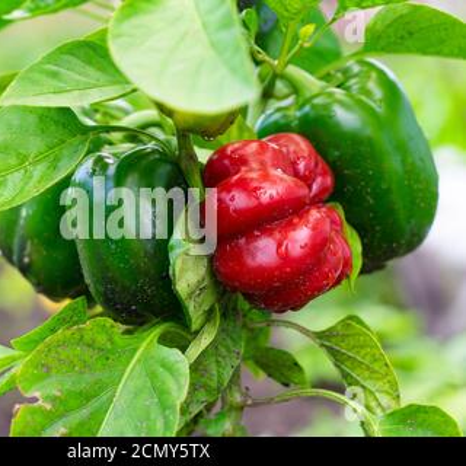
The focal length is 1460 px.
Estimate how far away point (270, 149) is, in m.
0.623
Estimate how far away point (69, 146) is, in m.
0.621
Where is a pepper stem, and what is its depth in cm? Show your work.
Location: (190, 162)
Edge pixels: (179, 130), (200, 195)
Size in pixels = sqrt((200 - 179)^2 + (195 - 130)^2) = 68 px
Actual size: about 2.9 cm
Distance from the camera = focal length * actual size / size in pixels = 1460 * 2.9 / 68 = 62.3 cm
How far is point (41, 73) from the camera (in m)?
0.589
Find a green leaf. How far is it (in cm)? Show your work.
Location: (102, 383)
Edge pixels: (22, 391), (187, 376)
Size in pixels = sqrt((187 - 22)^2 + (391 - 376)^2) = 166 px
Actual size: about 6.8 cm
Distance from the camera = focal length * actual size / size in pixels = 1460 * 6.8 / 166 = 59.8 cm
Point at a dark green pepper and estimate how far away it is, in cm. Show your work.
Location: (367, 153)
Edge pixels: (296, 69), (417, 246)
Size in pixels = sqrt((417 - 296)^2 + (246 - 69)^2) = 214 px
Actual size: about 9.8 cm
Distance from the camera = focal length * actual size / size in pixels = 1460 * 9.8 / 214 = 66.9 cm
